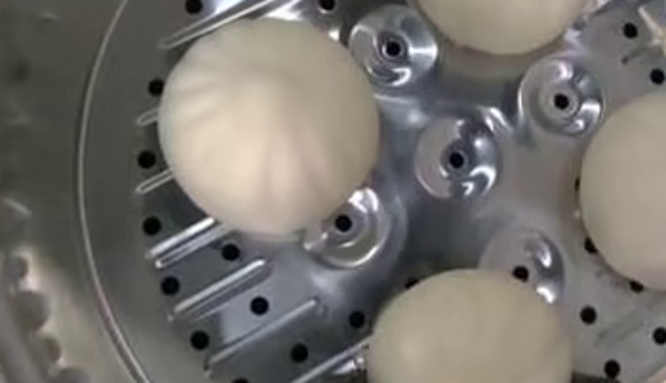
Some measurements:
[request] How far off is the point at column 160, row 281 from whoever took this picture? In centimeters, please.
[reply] Approximately 24.2 cm.
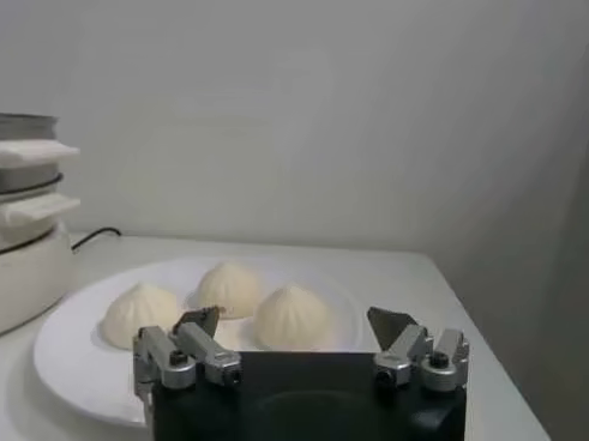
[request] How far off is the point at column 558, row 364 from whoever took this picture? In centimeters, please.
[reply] Approximately 69.5 cm.
